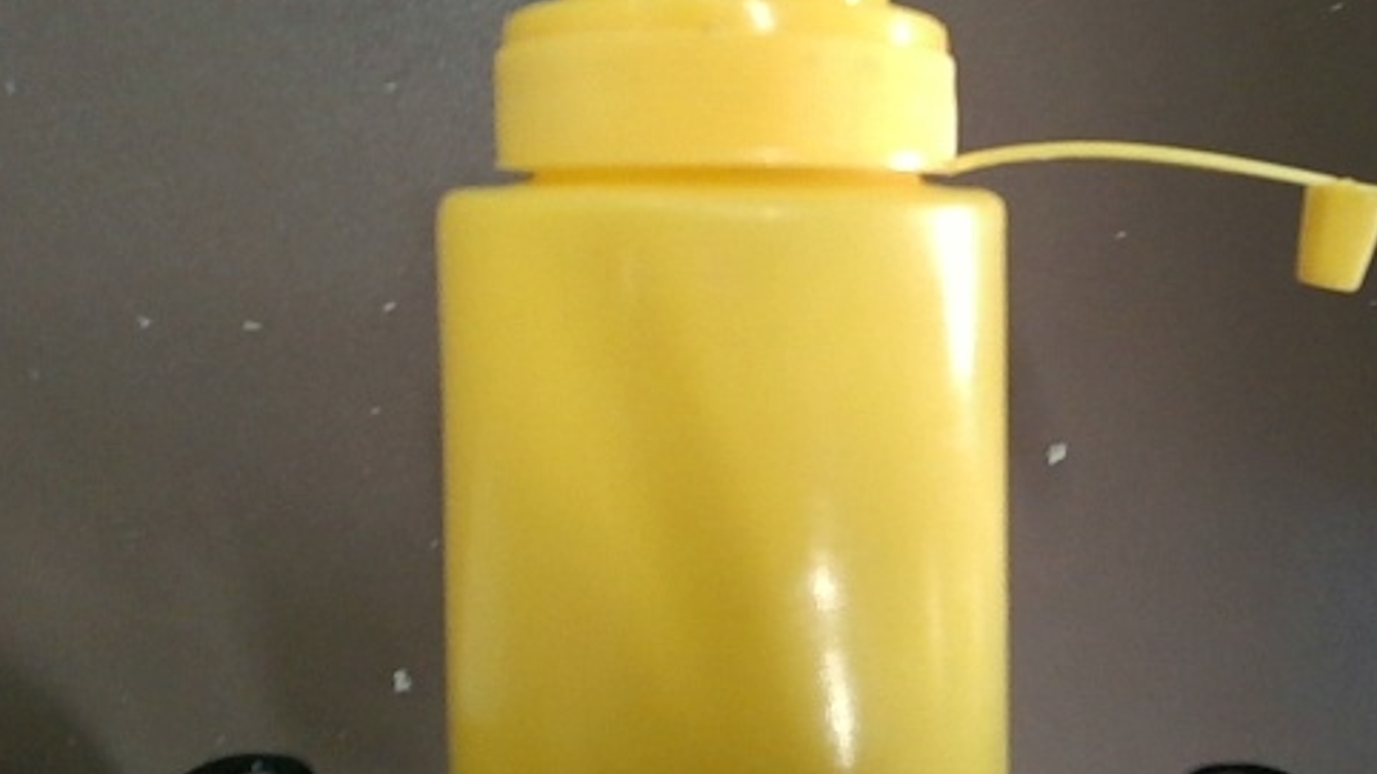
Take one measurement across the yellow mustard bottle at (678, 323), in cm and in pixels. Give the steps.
True size ≈ 4.4 cm
Edge pixels: (444, 325), (1001, 321)
Size in pixels = √((1001 − 444)² + (325 − 321)²) = 557 px
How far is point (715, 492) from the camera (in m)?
0.079
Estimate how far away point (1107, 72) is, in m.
0.219
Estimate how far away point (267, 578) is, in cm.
17.2
